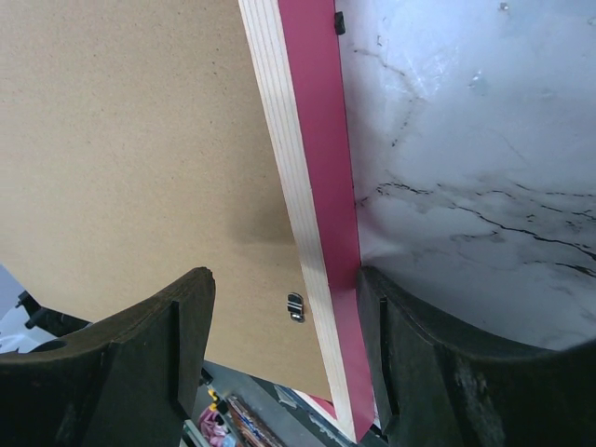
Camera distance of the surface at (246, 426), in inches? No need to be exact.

About 26 in.

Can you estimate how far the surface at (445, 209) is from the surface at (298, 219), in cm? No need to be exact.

About 5 cm.

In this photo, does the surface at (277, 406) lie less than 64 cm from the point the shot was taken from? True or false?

True.

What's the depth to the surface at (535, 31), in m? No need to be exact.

About 0.07 m.

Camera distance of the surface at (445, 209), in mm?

About 105 mm.

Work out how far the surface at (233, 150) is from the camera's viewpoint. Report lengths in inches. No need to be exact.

About 5 in.

